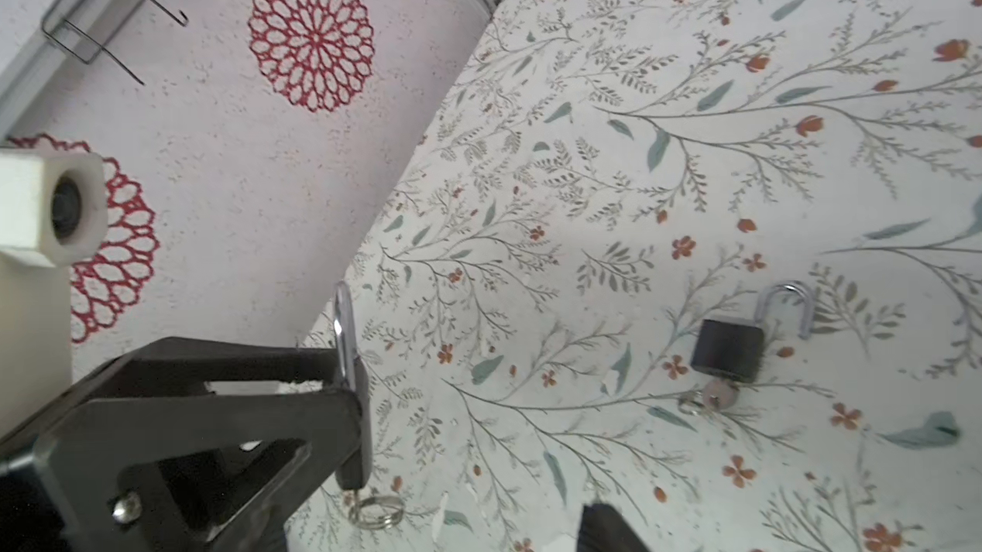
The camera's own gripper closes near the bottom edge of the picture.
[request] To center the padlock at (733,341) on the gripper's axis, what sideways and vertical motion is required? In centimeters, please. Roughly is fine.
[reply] right by 17 centimeters / down by 9 centimeters
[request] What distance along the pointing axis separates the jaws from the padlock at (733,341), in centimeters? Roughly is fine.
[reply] approximately 17 centimeters
